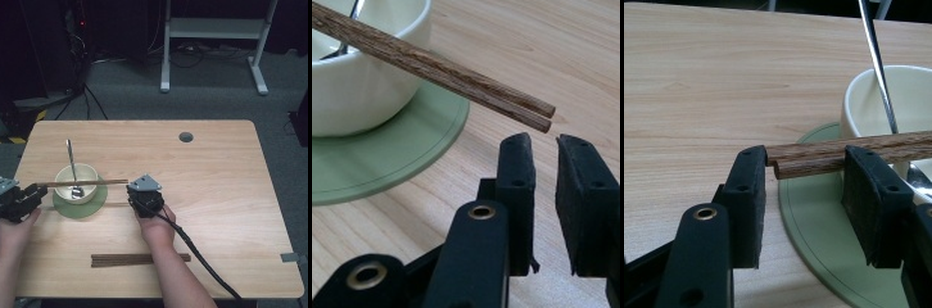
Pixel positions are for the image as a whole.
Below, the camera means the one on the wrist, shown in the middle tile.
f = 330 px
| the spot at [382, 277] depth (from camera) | 5.9 cm |
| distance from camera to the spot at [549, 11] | 32.1 cm |
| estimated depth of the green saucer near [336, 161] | 19.5 cm |
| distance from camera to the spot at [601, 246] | 7.4 cm |
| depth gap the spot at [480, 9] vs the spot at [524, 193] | 25.4 cm |
